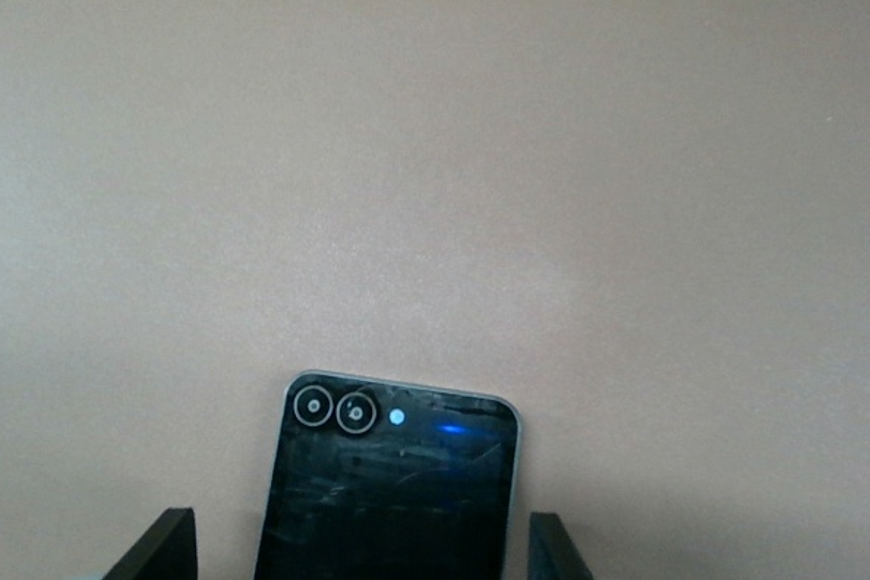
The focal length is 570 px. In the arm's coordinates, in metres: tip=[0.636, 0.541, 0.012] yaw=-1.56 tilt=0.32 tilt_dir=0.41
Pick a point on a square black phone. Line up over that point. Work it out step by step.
Square black phone: pixel (383, 545)
Where the gripper would land: (371, 522)
Error right in the image ≈ 0.004 m
Error up in the image ≈ -0.007 m
Image right, in the arm's axes = (cos(yaw), sin(yaw)) = (cos(-1.56), sin(-1.56)) = (0.011, -1.000)
Image up, in the arm's axes = (-sin(yaw), cos(yaw)) = (1.000, 0.011)
Move = error right * image right + error up * image up = 0.004 * (0.011, -1.000) + (-0.007) * (1.000, 0.011) = (-0.007, -0.004) m
Goal = tip + move = (0.636, 0.541) + (-0.007, -0.004) = (0.629, 0.537) m
Length of the move = sqrt((-0.007)^2 + (-0.004)^2) = 0.008 m
Lined up before the move (within 0.02 m)? 0.008 < 0.02, so yes
